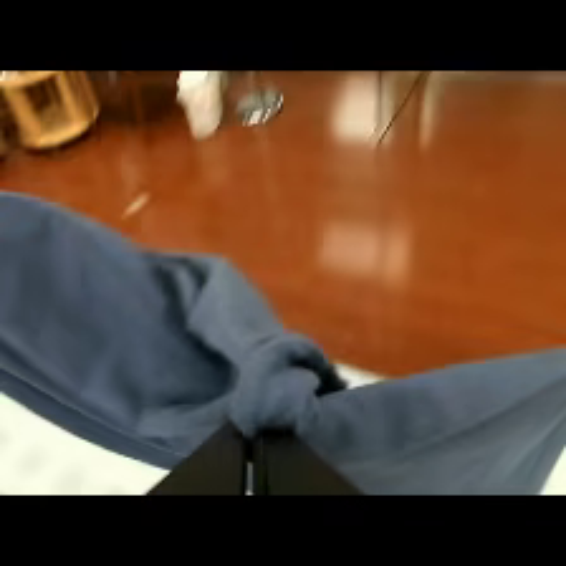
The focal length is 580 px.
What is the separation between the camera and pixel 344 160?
3.430 ft

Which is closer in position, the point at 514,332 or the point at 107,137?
the point at 514,332

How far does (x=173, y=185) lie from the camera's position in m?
1.103

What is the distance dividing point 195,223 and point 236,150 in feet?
0.712

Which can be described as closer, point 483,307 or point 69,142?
point 483,307

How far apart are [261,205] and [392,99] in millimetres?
375

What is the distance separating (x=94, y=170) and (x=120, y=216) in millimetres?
187

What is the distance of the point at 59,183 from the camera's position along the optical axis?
1.189m

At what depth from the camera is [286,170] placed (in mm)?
1063

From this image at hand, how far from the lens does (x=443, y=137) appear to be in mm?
1029

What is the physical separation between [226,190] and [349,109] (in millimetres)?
314

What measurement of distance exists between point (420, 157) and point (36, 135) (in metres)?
0.852

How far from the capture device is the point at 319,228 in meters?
0.940

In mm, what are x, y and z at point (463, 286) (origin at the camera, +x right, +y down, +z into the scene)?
(302, -38, 803)

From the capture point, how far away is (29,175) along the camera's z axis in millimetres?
1234

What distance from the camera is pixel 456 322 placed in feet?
2.512

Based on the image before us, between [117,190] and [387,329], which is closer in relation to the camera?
[387,329]

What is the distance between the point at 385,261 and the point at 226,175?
381 millimetres

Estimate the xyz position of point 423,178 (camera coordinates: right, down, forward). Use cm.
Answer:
(29.7, -22.9, 97.1)

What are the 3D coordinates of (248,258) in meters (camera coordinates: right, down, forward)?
(0.005, -0.089, 0.926)

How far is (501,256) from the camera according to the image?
82.6cm
